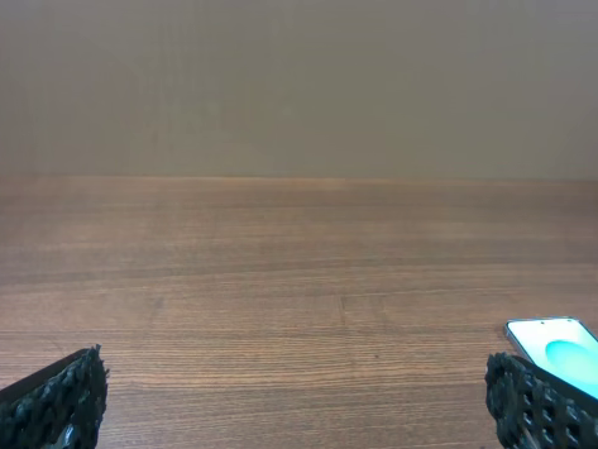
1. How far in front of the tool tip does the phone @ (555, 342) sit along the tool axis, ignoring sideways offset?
19.3 centimeters
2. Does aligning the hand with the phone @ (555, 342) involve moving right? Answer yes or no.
Yes
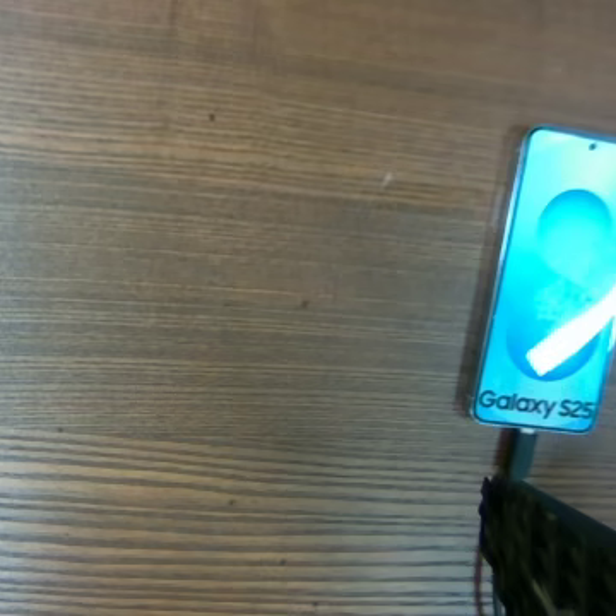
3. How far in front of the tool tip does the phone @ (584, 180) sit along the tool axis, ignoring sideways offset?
19.5 centimeters
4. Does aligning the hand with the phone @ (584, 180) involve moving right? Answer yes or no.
Yes
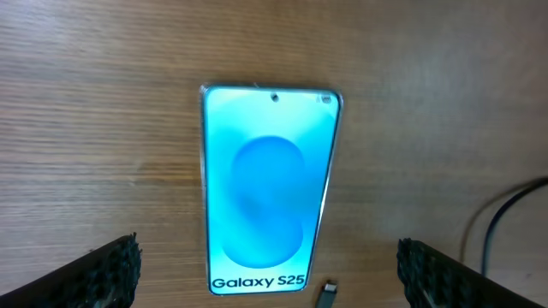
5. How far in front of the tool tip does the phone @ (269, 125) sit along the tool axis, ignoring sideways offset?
6.4 centimeters
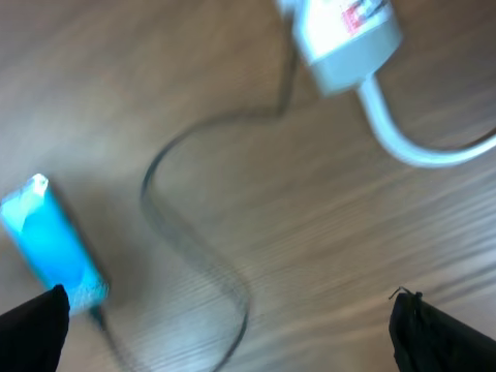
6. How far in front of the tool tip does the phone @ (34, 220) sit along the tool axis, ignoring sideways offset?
24.0 centimeters
